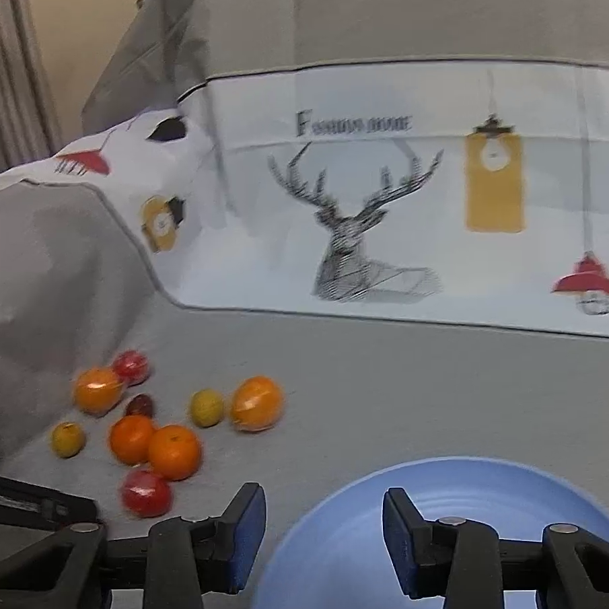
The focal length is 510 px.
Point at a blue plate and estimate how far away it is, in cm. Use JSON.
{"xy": [327, 580], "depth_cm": 25.5}
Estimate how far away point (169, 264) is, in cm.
51.2
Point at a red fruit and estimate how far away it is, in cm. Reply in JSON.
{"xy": [144, 492], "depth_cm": 29.8}
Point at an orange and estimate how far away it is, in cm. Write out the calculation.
Pixel: (173, 446)
Opposite edges: (174, 424), (174, 480)
Size in the image = 480 − 424 = 56 px
Actual size ≈ 3.7 cm
Distance from the camera = focal length × actual size ÷ size in the image = 510 × 3.7 ÷ 56 = 33.7 cm
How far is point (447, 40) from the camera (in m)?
0.448
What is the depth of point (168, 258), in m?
0.509
